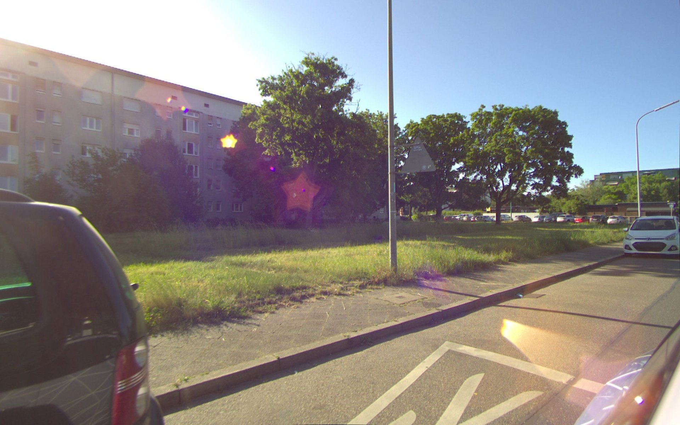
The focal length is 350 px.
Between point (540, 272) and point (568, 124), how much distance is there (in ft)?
120

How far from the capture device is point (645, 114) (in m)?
25.0

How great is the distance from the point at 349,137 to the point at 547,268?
1649cm

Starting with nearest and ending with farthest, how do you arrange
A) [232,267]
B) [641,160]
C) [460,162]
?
[232,267] → [641,160] → [460,162]

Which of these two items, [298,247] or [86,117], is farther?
[86,117]

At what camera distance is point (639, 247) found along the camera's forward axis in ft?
42.6

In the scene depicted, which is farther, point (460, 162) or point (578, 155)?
point (460, 162)

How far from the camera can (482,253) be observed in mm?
11052

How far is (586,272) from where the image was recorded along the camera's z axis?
9.51 metres

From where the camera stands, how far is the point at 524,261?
36.0ft

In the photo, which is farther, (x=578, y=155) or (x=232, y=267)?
(x=578, y=155)

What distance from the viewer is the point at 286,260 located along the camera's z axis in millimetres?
9273

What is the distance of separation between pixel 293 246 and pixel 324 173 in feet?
33.7

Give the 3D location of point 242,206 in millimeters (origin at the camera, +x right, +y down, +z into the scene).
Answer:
(-12833, -277, 48295)

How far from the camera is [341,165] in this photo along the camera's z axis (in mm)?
23198

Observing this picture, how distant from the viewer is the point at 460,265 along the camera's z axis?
29.8 ft

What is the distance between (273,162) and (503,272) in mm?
31611

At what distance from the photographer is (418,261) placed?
8464 mm

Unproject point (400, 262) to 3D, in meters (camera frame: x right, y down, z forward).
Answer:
(1.45, 1.18, 7.93)

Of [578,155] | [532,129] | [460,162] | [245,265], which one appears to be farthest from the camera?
[460,162]

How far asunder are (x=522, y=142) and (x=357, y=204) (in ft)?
59.1

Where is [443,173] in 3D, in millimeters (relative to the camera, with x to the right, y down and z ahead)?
(15597, -4870, 50876)

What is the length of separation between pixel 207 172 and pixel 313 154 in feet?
80.7
